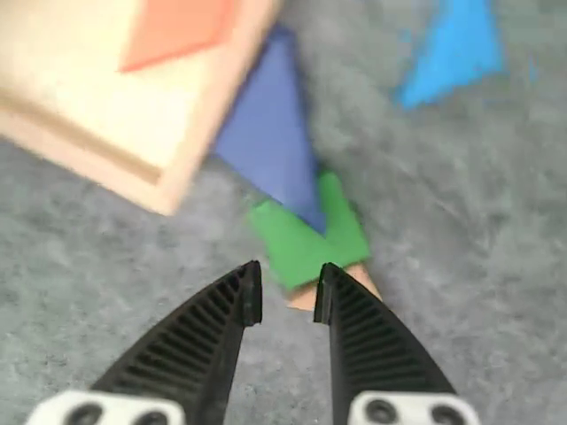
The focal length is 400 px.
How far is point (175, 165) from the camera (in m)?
0.14
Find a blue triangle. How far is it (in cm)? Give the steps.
Position in the image: (264, 143)
Edges: (216, 144), (307, 128)
Apparent span = sqrt((307 - 216)^2 + (144 - 128)^2) = 92 px
Physical span ≈ 3.1 cm
Depth = focal length * physical span / apparent span = 400 * 3.1 / 92 = 13.5 cm
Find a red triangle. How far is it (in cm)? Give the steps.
Position in the image: (172, 28)
Edges: (132, 35), (226, 35)
Apparent span = 226 - 132 = 94 px
Physical span ≈ 3.0 cm
Depth = focal length * physical span / apparent span = 400 * 3.0 / 94 = 12.8 cm
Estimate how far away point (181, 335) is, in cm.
9.4
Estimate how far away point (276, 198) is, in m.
0.14
